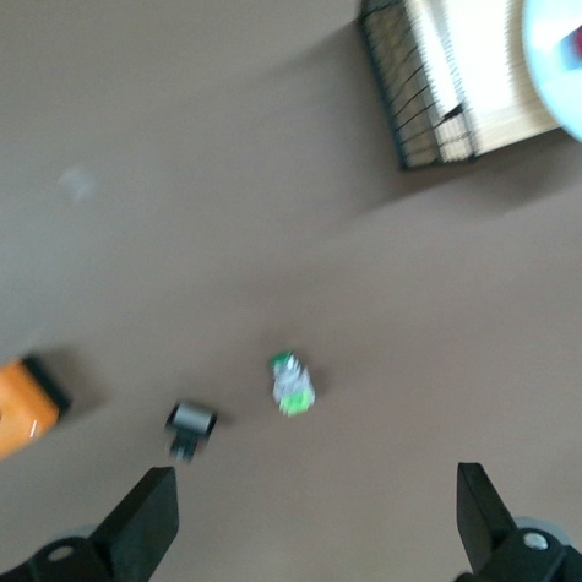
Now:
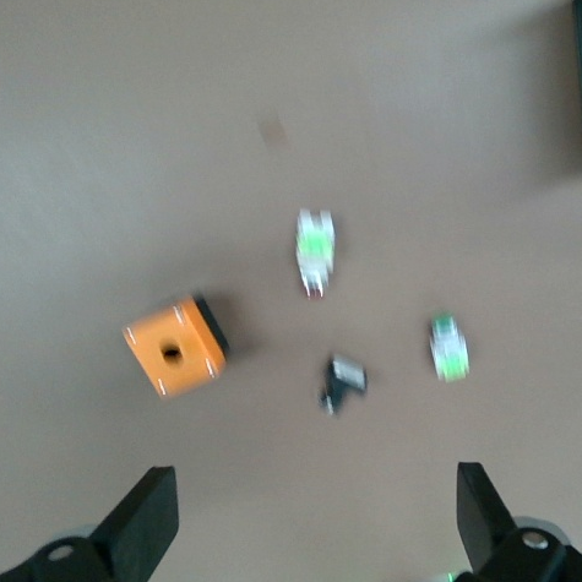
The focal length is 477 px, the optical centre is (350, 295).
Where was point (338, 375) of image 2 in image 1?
[179, 423]
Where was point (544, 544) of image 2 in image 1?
on the gripper
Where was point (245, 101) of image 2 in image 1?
[48, 159]
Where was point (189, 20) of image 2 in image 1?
out of view
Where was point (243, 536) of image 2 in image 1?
out of view
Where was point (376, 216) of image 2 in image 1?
[199, 258]
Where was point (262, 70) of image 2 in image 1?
[59, 128]
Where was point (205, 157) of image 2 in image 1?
[17, 218]
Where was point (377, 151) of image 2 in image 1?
[188, 194]
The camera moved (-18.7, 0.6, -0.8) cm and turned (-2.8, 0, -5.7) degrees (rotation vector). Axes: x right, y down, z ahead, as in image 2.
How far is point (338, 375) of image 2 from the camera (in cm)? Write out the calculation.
Match in image 1: (179, 423)
Lens distortion: small
Corrected for the turn = (179, 423) rotated by (2.8, 0, 5.7) degrees = (170, 381)
Disparity in x = 170 - 338 = -168 px
Pixels from centre = 170 - 350 = -180 px
Depth = (focal length × move right - pixels from centre × move ahead) / disparity = (477 × (-18.7) - (-180) × (-0.8)) / (-168) = (-8919.9 - 144) / (-168) = -9063.9 / (-168) = 54.0 cm
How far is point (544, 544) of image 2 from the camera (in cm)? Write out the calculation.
Match in image 1: it moves with the camera, so can't triangulate
Depth by eye ≈ 10.2 cm
